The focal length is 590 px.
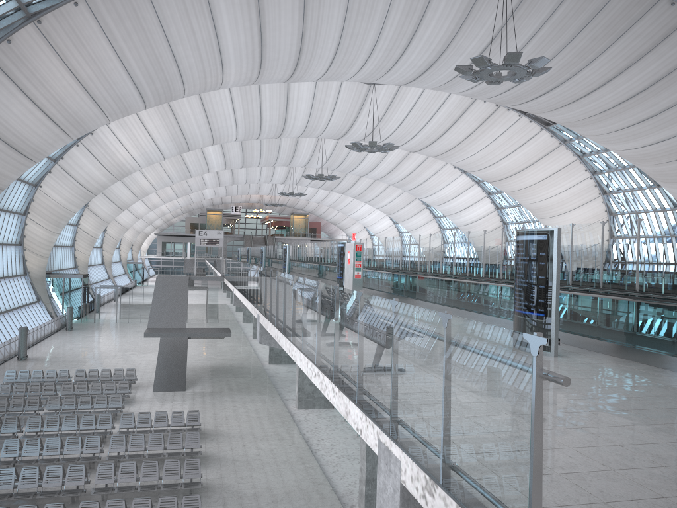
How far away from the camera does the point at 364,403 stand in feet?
17.1

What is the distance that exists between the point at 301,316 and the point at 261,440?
13.0 metres

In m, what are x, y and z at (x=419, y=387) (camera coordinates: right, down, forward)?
(0.55, 0.90, 3.96)

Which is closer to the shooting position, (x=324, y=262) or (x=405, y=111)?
(x=324, y=262)

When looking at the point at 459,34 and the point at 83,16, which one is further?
the point at 459,34

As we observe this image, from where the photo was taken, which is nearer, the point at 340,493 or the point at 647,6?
the point at 340,493

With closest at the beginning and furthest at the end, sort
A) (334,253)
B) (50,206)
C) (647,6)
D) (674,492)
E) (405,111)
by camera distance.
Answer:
(674,492) < (647,6) < (334,253) < (50,206) < (405,111)

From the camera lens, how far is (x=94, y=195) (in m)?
47.2

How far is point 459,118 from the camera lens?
47.6 metres

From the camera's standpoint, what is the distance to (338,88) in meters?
44.1

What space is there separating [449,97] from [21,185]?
3145 cm

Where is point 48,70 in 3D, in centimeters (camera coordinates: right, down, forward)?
(-1226, -776, 2480)

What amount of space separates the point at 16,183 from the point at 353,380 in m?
39.4

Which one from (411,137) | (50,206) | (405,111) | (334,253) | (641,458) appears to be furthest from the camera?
(411,137)

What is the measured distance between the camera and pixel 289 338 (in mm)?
9388

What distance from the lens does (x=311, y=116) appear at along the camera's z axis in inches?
1851

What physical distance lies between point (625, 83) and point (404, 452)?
3407 centimetres

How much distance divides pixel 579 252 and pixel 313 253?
93.0ft

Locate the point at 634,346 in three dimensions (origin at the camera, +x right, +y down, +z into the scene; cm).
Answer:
(427, 134, 846)

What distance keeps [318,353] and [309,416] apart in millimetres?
17055

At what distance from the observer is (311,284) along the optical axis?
774 centimetres

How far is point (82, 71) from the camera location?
25.7 meters

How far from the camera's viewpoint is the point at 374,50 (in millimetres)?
30508
